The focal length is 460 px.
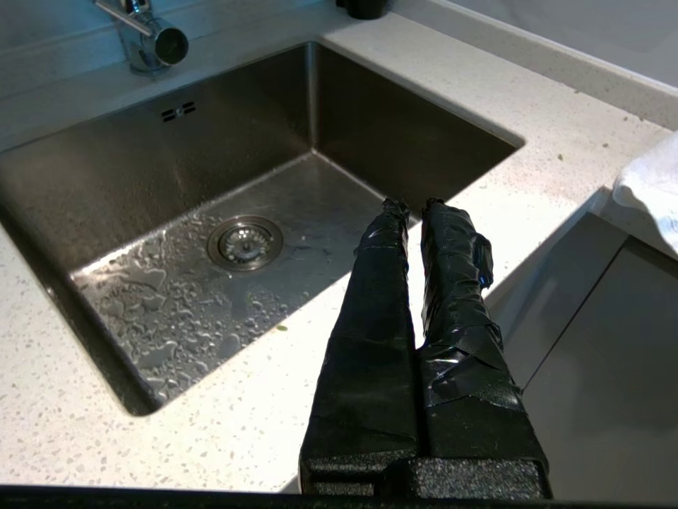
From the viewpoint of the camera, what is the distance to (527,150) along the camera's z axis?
1.740 ft

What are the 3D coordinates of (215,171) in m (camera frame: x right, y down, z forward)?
(-0.197, -0.132, 0.747)

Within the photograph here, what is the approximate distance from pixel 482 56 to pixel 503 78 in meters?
0.069

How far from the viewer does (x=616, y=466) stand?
0.734 meters

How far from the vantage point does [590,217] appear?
0.545 m

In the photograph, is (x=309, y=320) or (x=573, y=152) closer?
(x=309, y=320)

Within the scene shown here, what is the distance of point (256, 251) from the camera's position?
2.323ft

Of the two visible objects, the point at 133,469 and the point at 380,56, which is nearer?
the point at 133,469

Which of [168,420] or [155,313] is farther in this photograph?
[155,313]

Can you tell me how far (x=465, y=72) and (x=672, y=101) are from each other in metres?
0.263

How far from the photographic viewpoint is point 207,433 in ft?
1.000

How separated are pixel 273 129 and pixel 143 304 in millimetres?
350

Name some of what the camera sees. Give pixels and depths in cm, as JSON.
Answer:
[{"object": "steel sink", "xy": [119, 169], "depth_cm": 63.5}]

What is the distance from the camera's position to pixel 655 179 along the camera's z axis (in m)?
0.486

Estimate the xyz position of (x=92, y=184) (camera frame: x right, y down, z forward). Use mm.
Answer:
(-325, -91, 621)

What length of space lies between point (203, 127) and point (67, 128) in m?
0.182

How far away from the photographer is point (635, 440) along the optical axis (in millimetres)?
672

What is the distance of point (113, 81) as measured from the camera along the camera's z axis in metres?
0.621
